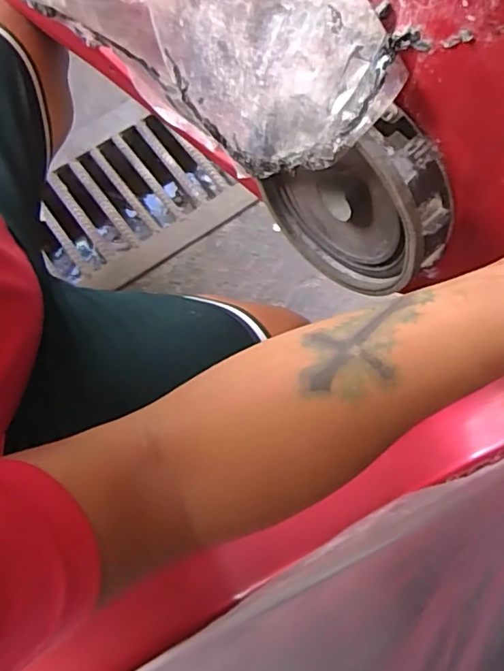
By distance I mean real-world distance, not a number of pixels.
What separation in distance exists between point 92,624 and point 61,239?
66.9 centimetres

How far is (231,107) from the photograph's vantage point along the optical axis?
0.404 meters

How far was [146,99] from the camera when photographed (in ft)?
1.891

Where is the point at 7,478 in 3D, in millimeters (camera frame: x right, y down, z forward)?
(-108, 64, 237)

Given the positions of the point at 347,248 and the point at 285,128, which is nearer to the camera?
the point at 285,128

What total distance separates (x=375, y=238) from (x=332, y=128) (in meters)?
0.103

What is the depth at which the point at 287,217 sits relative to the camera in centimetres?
47.2

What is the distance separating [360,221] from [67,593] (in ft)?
1.036

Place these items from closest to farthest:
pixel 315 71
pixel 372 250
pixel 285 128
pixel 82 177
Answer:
pixel 315 71
pixel 285 128
pixel 372 250
pixel 82 177

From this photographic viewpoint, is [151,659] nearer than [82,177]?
Yes

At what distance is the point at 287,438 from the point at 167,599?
263mm

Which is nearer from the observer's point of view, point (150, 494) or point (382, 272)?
point (150, 494)

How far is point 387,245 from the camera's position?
15.61 inches

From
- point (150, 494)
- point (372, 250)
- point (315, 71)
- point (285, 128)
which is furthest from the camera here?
point (372, 250)

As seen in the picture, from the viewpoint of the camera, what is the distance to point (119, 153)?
0.995m

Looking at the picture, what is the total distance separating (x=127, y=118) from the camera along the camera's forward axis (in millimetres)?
1005

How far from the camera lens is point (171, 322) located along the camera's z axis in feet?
1.682

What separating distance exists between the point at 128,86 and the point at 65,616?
542 mm

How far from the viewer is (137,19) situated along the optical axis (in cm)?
46.0

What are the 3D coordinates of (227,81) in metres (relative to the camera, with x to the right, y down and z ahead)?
(-0.018, -0.185, 0.387)

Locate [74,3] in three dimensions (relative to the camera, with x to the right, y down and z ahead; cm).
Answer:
(-16.0, -30.0, 48.1)

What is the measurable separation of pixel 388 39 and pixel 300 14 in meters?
0.057

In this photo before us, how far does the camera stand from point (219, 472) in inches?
11.35
